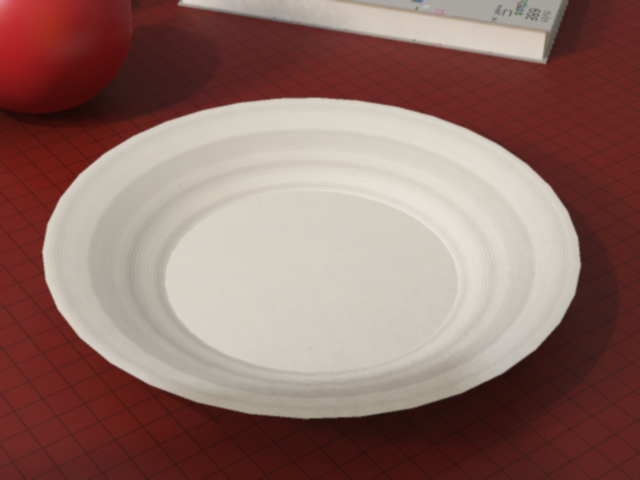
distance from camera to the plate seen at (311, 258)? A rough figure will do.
42 centimetres.
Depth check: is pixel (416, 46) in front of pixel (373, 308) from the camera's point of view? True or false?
False.
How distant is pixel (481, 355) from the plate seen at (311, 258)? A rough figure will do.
8 centimetres.
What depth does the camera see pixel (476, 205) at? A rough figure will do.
43 centimetres.
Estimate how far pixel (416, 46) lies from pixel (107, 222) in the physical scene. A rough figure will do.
19 centimetres.
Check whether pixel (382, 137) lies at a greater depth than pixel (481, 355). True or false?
True.
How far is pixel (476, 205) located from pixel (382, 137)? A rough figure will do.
5 centimetres.
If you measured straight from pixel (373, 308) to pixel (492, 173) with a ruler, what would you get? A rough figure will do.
7 centimetres.
